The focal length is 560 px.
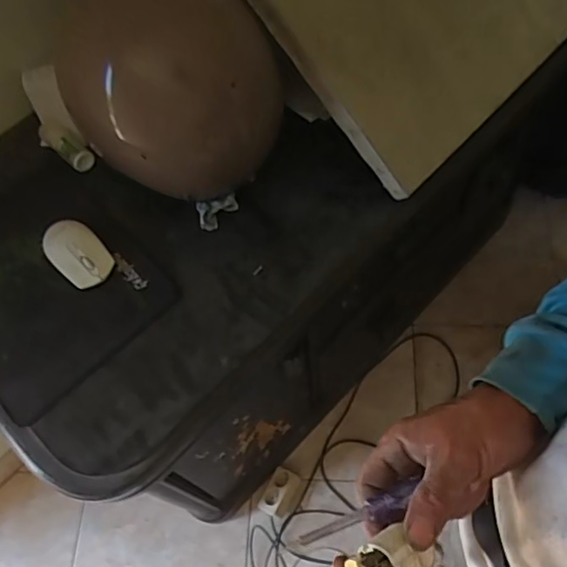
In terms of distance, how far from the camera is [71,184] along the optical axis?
75.4 cm

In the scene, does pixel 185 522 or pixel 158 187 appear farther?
pixel 185 522

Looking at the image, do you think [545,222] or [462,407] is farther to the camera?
[545,222]

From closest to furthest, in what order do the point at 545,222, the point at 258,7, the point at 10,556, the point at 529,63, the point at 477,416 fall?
the point at 477,416
the point at 258,7
the point at 529,63
the point at 10,556
the point at 545,222

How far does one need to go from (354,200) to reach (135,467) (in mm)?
405

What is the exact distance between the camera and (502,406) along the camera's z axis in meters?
0.364

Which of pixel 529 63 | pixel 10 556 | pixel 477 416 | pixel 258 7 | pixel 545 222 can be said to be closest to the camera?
pixel 477 416

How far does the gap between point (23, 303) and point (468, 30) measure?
670 mm

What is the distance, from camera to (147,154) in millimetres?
639

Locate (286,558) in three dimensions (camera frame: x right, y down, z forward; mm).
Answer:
(6, 625, 1264)

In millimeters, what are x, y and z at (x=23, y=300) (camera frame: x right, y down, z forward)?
(-310, 20, 679)

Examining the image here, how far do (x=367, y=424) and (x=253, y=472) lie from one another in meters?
0.309

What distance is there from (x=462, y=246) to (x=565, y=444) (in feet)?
3.706

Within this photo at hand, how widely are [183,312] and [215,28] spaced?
313mm

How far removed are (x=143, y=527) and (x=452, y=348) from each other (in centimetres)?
89.7

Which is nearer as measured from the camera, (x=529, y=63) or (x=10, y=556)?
(x=529, y=63)

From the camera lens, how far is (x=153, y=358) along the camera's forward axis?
639mm

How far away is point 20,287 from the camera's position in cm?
68.8

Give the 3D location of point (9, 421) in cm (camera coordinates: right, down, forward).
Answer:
(-29.8, 15.0, 61.5)

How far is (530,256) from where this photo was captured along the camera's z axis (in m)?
1.526

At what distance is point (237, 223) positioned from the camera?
2.311 feet

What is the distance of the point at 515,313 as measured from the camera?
1476mm

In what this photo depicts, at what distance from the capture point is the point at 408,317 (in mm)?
1449
